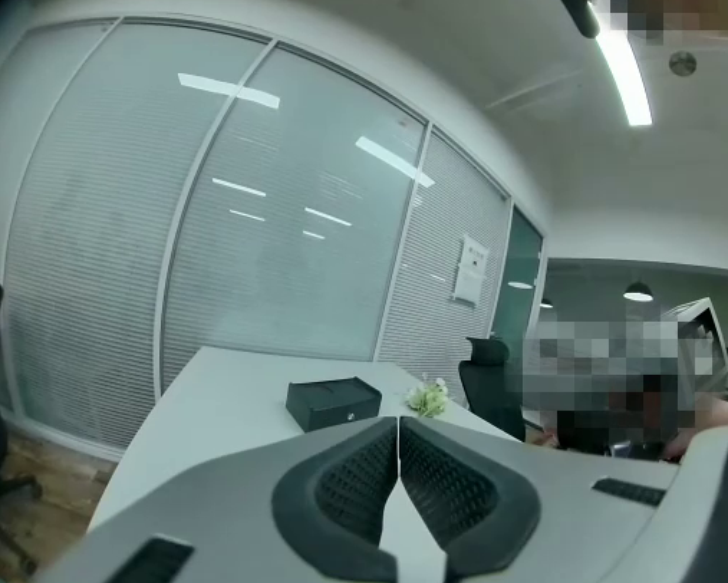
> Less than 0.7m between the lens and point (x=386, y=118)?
no
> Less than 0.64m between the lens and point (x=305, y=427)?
yes
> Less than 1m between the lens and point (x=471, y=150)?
no
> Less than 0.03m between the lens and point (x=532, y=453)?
no
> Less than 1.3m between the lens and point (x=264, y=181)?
yes
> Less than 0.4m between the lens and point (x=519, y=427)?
no
